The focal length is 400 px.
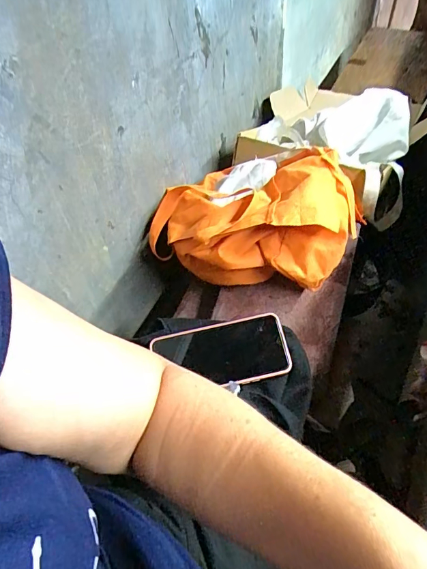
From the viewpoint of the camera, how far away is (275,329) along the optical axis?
0.501 meters

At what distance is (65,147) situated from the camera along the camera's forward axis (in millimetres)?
470

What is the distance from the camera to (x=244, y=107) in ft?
2.750

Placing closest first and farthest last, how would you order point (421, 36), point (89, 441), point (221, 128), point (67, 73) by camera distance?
1. point (89, 441)
2. point (67, 73)
3. point (221, 128)
4. point (421, 36)

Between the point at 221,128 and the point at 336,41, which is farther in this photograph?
the point at 336,41

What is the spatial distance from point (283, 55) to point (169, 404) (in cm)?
93.3

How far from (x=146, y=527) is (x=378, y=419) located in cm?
80.9

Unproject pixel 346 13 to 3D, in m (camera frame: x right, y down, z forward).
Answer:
(0.425, -0.861, 1.289)

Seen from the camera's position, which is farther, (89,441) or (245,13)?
(245,13)

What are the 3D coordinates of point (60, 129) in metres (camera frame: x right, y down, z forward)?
(-0.173, -0.174, 0.457)

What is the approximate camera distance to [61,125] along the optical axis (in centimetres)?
45.7

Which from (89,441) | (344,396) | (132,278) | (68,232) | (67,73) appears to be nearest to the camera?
(89,441)

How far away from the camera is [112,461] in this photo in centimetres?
26.9

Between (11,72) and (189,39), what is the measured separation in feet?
0.979

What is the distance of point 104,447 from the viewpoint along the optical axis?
0.808ft

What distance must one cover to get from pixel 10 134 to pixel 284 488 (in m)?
0.402

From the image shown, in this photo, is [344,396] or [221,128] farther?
[221,128]

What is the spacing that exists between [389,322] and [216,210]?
882 millimetres

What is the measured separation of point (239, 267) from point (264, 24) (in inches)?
22.72

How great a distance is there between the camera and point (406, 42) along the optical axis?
128.8 cm

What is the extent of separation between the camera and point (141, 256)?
66.9cm

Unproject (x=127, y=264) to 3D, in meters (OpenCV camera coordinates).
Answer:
(-0.138, -0.033, 0.654)

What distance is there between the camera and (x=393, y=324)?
123.6cm
